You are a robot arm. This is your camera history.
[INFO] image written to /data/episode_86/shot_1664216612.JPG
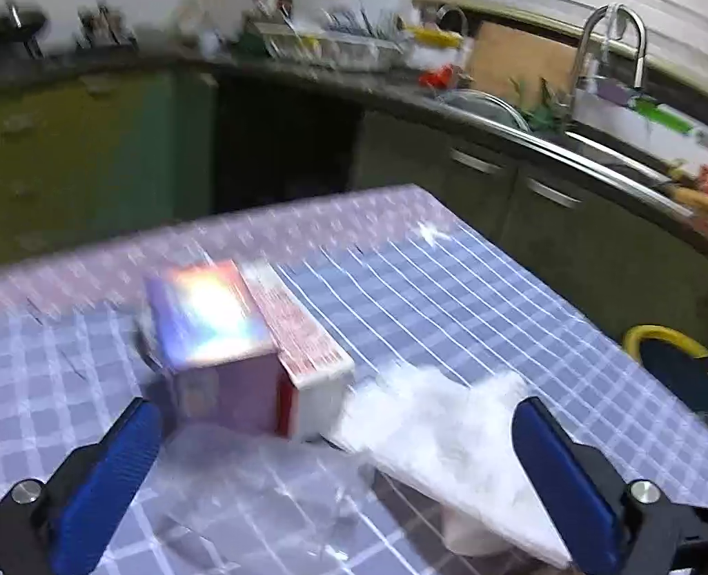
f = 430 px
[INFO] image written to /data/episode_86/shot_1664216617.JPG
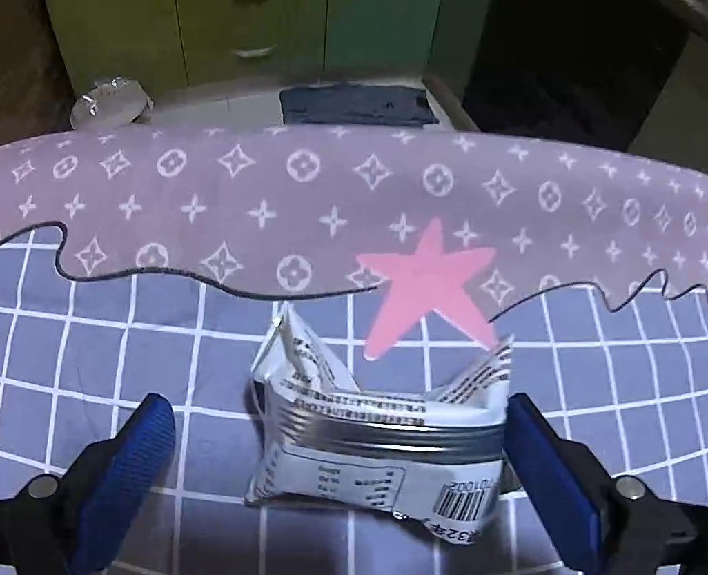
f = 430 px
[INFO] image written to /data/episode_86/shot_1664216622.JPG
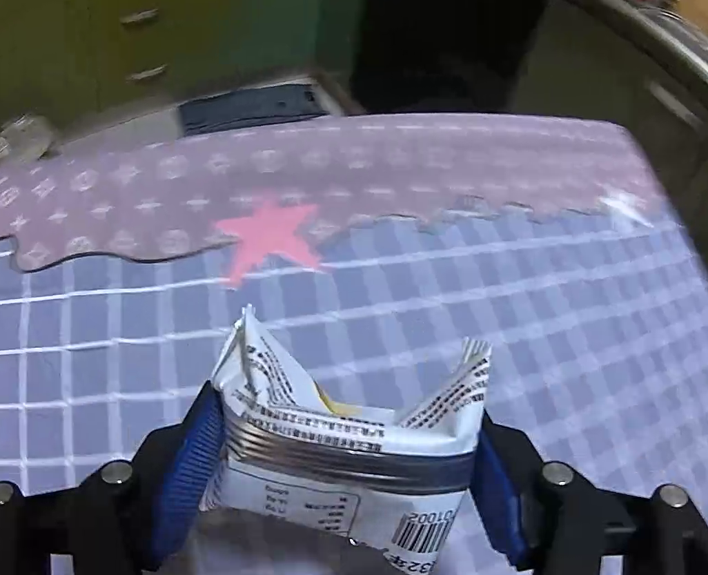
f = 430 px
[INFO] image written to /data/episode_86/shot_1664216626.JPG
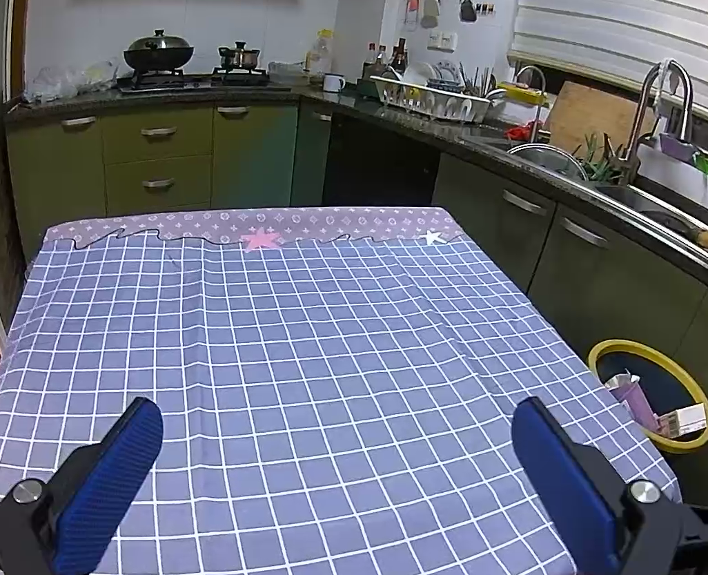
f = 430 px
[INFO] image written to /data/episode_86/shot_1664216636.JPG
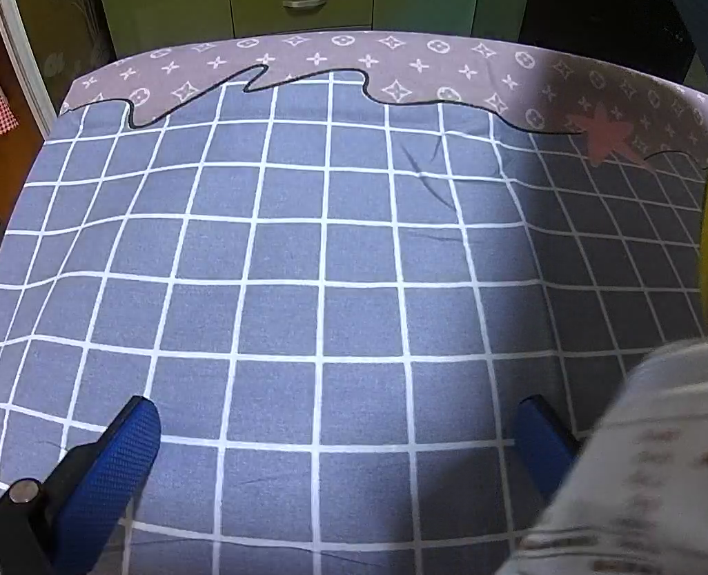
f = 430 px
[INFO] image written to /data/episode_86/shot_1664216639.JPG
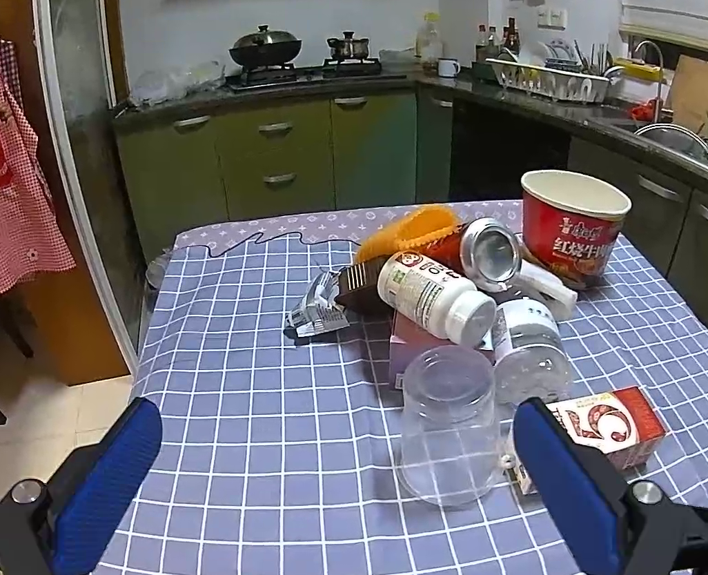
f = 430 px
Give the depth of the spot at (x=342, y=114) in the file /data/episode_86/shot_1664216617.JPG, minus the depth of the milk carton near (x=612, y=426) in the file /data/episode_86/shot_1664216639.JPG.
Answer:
42.5 in
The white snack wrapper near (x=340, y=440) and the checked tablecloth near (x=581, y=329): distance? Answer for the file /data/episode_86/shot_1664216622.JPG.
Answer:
7.3 in
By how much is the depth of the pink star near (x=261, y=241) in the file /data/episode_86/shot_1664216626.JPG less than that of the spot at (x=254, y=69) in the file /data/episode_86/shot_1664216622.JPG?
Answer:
31.7 in
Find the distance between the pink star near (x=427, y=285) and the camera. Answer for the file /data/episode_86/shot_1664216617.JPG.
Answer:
6.2 in
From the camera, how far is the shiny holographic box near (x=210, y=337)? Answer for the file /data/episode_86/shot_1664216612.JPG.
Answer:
7.5 in
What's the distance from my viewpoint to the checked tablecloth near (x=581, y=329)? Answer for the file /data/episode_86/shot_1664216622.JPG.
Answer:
8.5 in
